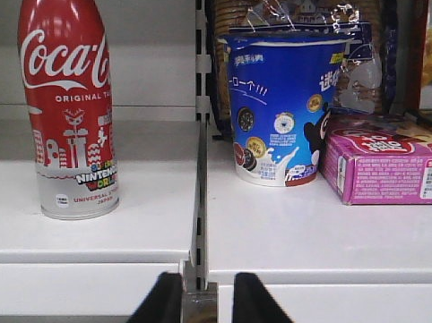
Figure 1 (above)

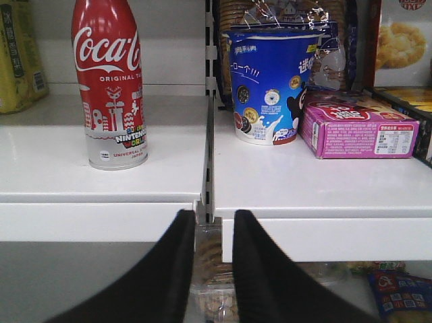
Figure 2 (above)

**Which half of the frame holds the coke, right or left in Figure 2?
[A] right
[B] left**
[B] left

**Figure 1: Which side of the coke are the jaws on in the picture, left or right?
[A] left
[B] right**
[B] right

